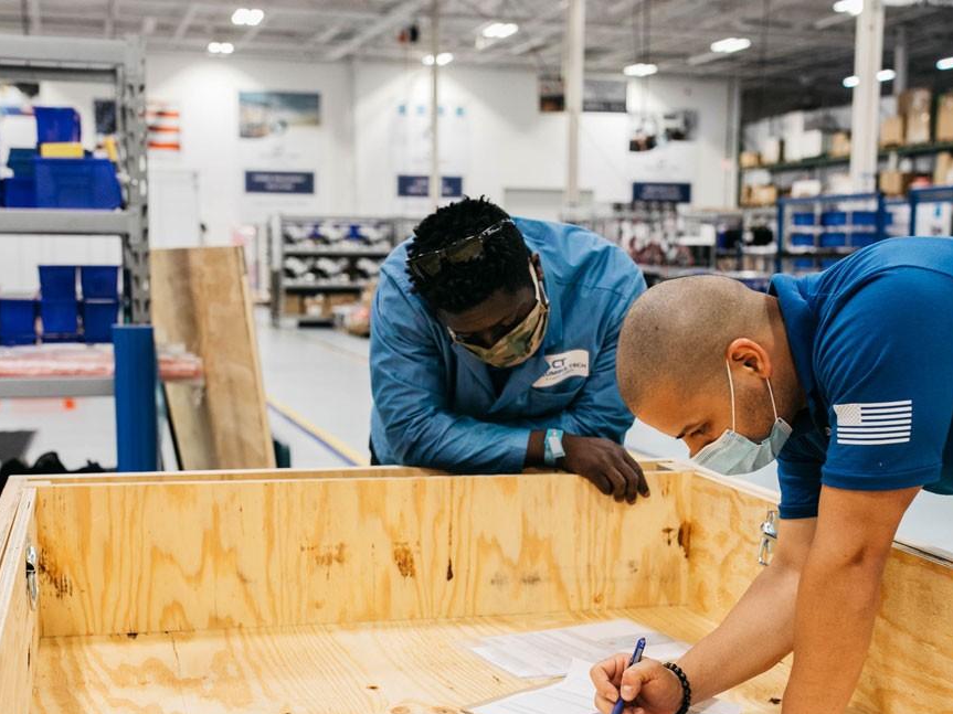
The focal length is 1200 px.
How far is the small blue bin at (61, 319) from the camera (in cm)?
445.7
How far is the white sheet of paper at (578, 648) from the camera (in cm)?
207.0
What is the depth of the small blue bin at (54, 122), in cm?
423.8
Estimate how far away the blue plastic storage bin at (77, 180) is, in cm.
408.6
